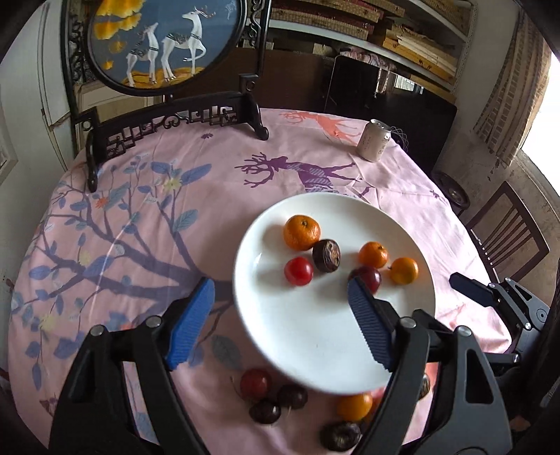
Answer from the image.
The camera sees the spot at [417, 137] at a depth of 1.105 metres.
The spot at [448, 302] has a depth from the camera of 0.241 metres.
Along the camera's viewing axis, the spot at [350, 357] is 0.186 metres out.
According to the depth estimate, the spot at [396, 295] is 0.240 metres from the camera.
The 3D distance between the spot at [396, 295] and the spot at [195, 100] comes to 0.480 metres.
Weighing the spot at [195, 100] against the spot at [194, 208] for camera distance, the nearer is the spot at [194, 208].
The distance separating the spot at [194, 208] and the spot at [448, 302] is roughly 0.410 metres.
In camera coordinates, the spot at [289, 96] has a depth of 0.977 metres.
